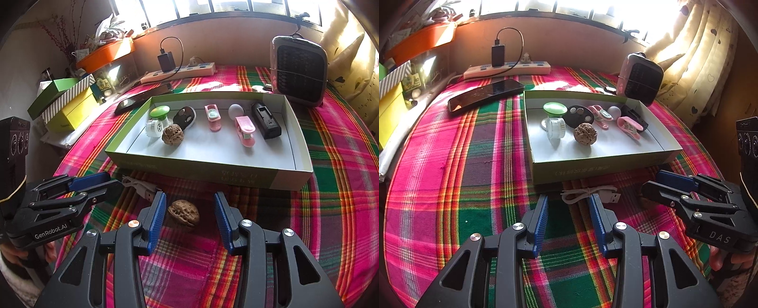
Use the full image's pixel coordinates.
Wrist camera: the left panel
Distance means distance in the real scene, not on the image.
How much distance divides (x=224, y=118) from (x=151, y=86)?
1.086ft

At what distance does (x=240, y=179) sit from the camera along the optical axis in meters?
0.131

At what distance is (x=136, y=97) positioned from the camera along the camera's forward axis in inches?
13.61

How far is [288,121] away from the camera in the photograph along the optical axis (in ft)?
0.550

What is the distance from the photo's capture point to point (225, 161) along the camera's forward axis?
0.545 feet

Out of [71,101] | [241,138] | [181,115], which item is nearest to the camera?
[241,138]

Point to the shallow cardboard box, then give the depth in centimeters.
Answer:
[298,151], 13.0 centimeters

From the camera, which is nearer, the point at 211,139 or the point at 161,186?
the point at 161,186

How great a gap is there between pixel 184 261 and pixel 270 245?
0.262 ft

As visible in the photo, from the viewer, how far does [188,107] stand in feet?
0.700

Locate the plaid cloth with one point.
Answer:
[343,189]

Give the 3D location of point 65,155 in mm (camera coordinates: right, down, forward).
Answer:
(-325, -9, 286)

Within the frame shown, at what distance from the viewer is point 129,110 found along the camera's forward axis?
32.6 cm

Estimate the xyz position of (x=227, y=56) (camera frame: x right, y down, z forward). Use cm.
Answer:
(14.5, -37.9, 43.0)

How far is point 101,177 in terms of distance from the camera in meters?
0.164

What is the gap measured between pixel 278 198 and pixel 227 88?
262 mm

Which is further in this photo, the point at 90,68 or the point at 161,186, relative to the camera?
the point at 90,68

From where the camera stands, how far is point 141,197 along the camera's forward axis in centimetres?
16.1

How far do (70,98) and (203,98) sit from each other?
1.349ft
